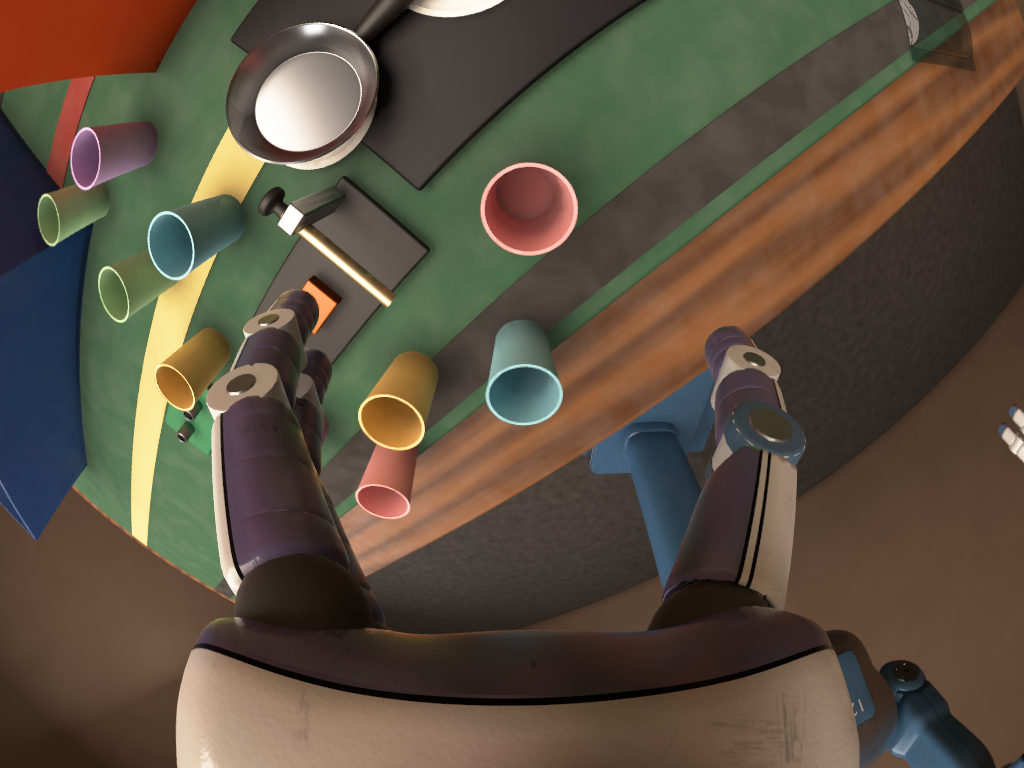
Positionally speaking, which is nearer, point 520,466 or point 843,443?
point 520,466

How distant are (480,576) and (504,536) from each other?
19.14 inches

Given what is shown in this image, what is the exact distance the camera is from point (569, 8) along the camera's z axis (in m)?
0.193

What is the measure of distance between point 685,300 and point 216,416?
0.387 m

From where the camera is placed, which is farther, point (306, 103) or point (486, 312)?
point (486, 312)

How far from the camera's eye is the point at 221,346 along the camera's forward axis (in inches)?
13.92

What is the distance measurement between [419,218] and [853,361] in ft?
6.080

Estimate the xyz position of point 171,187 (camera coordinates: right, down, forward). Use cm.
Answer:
(-34.1, -19.7, 25.7)

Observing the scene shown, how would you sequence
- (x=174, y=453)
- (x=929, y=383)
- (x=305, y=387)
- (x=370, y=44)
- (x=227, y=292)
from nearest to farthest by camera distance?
(x=305, y=387) < (x=370, y=44) < (x=227, y=292) < (x=174, y=453) < (x=929, y=383)

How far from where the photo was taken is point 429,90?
232mm

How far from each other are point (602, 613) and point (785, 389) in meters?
1.887

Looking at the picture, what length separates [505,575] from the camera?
2147mm

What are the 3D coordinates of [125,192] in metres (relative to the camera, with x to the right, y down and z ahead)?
(-0.424, -0.210, 0.247)

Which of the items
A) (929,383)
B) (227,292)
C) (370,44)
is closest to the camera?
(370,44)

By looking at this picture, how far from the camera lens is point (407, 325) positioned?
36.0 centimetres

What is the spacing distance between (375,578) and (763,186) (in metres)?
2.655

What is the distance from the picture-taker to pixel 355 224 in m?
0.292

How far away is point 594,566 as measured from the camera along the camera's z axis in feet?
6.900

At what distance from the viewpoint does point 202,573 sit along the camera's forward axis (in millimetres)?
768

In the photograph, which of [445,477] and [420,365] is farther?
[445,477]

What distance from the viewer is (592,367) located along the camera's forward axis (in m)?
0.407

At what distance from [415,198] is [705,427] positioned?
119.2cm

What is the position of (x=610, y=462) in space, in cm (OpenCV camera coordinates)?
(30.4, 24.2, 117.9)
